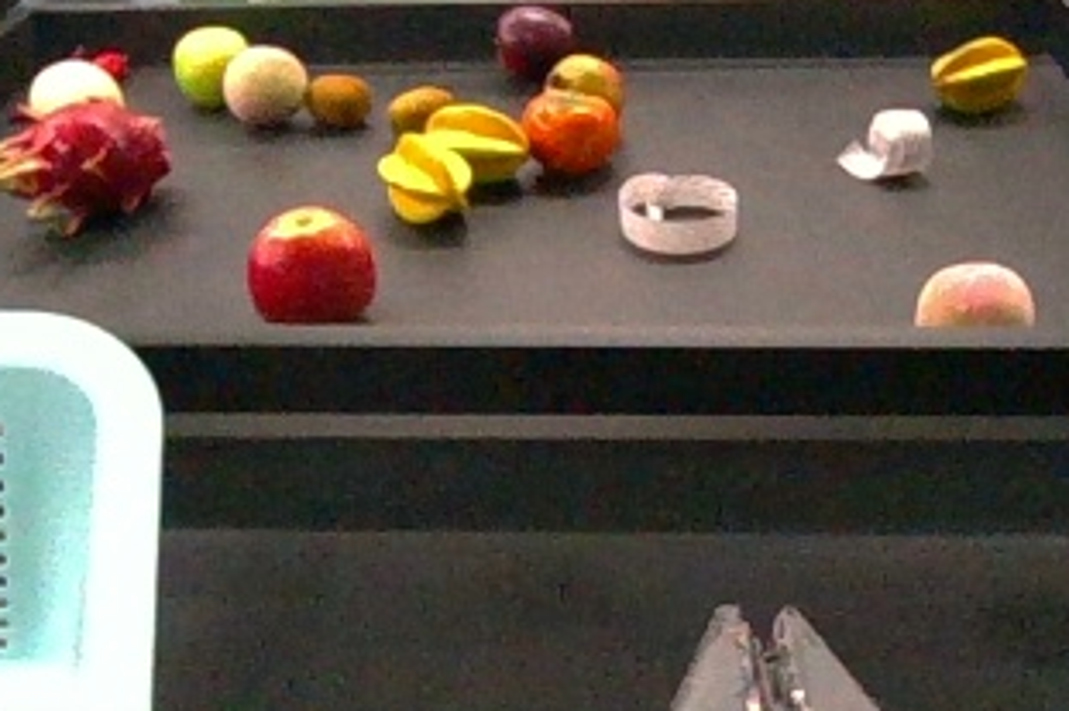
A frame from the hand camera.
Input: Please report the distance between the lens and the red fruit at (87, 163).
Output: 113.7 cm
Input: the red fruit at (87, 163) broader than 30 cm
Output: No
